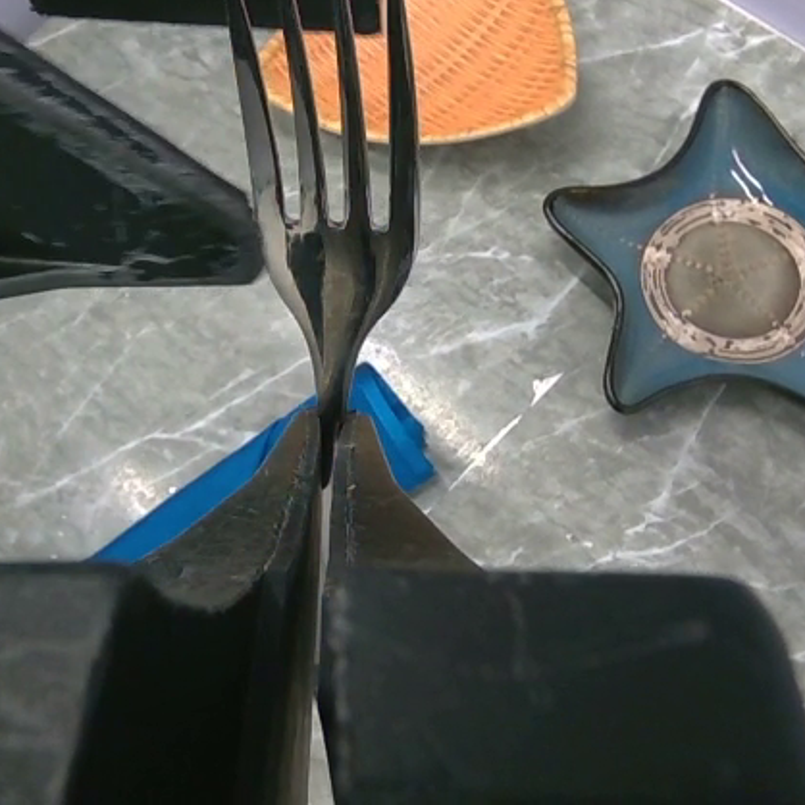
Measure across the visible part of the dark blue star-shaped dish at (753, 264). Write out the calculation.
Physical size ≈ 16.9 cm
Opposite edges: (736, 377), (755, 98)
Size in pixels = √((755 − 736)² + (377 − 98)²) = 280 px
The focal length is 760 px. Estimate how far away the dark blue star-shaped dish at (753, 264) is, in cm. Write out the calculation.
Distance from the camera = focal length × physical size ÷ size in pixels = 760 × 16.9 ÷ 280 = 45.9 cm
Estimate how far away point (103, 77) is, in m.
0.600
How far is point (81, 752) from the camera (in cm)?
3.0
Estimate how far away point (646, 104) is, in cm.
50.7
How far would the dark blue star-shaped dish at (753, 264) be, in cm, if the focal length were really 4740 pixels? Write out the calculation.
Distance from the camera = focal length × physical size ÷ size in pixels = 4740 × 16.9 ÷ 280 = 286.1 cm
